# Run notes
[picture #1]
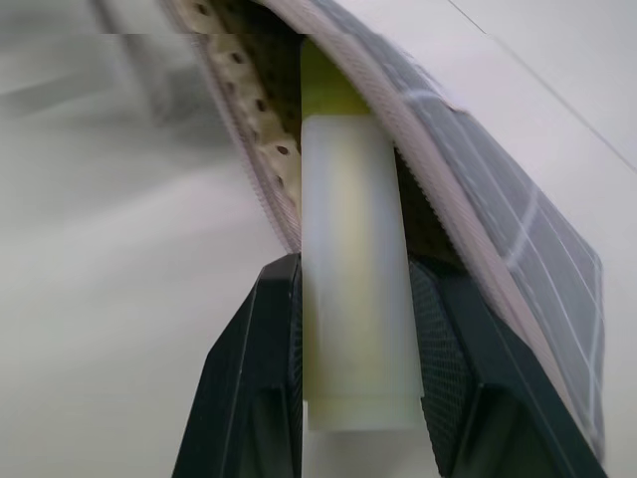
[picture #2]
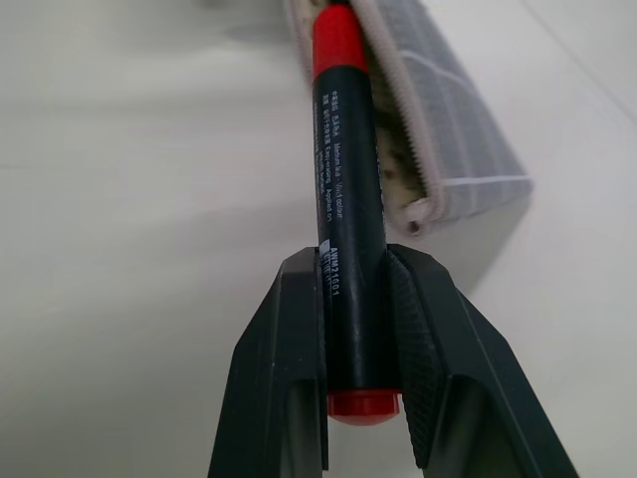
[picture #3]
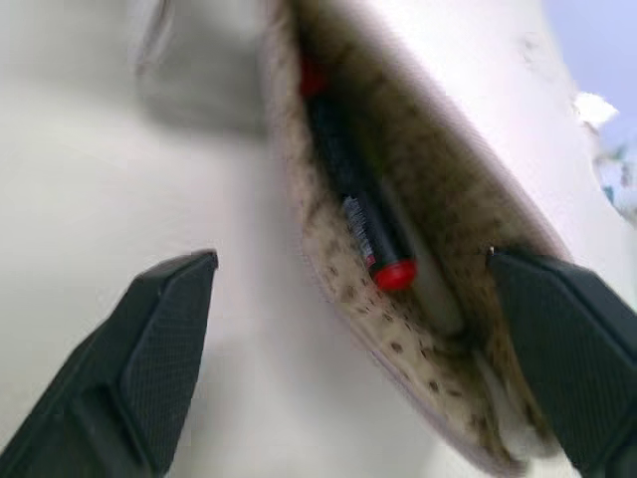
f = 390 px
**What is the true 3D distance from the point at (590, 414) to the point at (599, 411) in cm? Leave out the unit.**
0.2

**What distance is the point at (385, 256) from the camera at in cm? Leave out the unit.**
13.8

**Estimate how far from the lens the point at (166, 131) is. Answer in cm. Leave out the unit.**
15.3

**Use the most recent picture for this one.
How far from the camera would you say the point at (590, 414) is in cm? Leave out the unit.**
6.5

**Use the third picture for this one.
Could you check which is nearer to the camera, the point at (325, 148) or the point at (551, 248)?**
point at (551, 248)

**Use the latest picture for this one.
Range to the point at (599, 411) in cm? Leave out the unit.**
6.3

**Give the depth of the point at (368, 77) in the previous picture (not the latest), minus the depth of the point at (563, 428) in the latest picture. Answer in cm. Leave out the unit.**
4.2

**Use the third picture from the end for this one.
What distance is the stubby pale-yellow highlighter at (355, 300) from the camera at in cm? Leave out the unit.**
8.2

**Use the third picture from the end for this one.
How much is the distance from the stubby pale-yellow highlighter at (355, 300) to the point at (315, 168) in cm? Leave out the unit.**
3.4

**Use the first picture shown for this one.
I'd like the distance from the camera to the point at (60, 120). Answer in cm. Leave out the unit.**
14.7

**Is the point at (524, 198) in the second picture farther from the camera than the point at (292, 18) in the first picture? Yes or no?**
yes

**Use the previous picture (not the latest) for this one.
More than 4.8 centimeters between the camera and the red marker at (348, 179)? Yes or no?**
yes

